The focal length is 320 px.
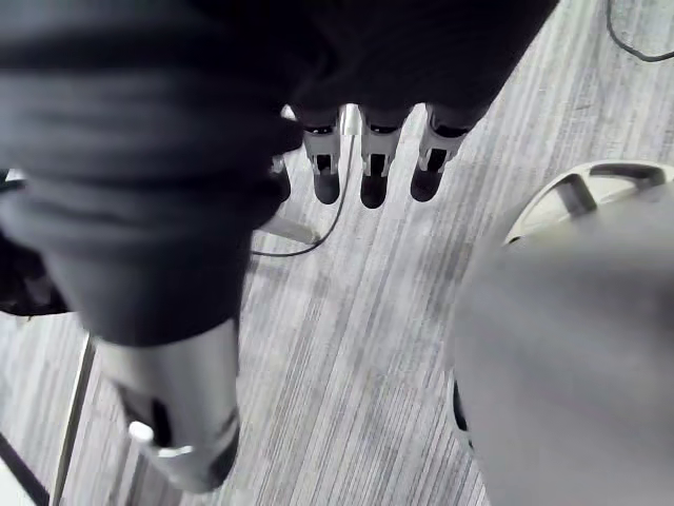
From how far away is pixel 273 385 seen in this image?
0.687 metres

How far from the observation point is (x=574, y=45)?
545 mm

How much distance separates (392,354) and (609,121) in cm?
53.5

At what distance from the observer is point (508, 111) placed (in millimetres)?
571

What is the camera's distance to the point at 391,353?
0.603m

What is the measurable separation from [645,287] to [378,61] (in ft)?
0.515

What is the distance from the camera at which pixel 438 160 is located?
14.9 cm

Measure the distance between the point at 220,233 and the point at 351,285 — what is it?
0.599 meters

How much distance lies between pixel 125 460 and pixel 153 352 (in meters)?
1.015

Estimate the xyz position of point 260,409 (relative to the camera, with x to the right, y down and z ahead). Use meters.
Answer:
(-0.148, 0.314, 0.691)

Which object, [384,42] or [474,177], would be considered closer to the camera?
[384,42]

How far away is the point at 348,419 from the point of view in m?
0.618

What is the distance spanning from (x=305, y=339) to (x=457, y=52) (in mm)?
641

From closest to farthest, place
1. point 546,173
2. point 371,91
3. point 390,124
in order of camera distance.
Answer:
point 371,91 → point 390,124 → point 546,173

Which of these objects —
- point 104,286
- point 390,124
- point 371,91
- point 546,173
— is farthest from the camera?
point 546,173

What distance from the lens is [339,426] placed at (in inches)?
24.49

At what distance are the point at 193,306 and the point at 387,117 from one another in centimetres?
8.2

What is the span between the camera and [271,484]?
65.7cm

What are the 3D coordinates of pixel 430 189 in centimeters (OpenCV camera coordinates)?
(5.5, -4.1, 17.4)

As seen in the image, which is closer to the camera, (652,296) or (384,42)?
(384,42)

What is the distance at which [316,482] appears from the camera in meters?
0.623

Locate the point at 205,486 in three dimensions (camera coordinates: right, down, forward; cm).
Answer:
(-3.1, 5.6, 8.0)

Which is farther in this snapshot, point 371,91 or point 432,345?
point 432,345
